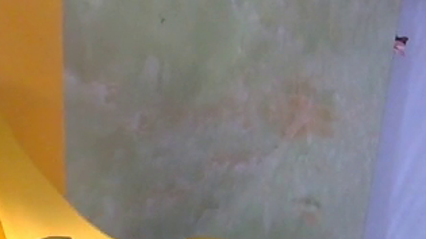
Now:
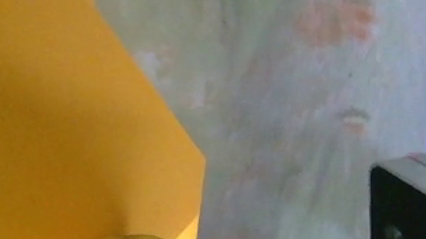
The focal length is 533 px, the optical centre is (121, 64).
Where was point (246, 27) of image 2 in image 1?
[179, 85]
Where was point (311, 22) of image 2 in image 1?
[239, 95]
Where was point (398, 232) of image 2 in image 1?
moved
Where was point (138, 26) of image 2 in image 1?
[96, 65]
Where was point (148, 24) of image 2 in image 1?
[103, 66]
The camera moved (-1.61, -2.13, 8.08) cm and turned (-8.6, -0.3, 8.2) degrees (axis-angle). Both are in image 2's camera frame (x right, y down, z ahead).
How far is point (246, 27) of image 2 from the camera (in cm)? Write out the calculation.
Same point in image 1: (179, 85)
Lens distortion: small
Corrected for the turn = (179, 85) rotated by (8.6, 0.3, -8.2) degrees = (179, -4)
Shift in x = 179 - 246 = -67 px
Pixels from centre = 179 - 121 = 58 px
Depth = (focal length * move right - pixels from centre * move ahead) / shift = (533 * (-1.61) - 58 * 8.08) / (-67) = (-858.13 - 468.64) / (-67) = -1326.77 / (-67) = 19.8 cm
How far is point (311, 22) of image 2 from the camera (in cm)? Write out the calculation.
Same point in image 1: (239, 95)
Lens distortion: small
Corrected for the turn = (239, 95) rotated by (8.6, 0.3, -8.2) degrees = (240, -2)
Shift in x = 240 - 311 = -71 px
Pixels from centre = 240 - 121 = 119 px
Depth = (focal length * move right - pixels from centre * move ahead) / shift = (533 * (-1.61) - 119 * 8.08) / (-71) = (-858.13 - 961.52) / (-71) = -1819.65 / (-71) = 25.6 cm
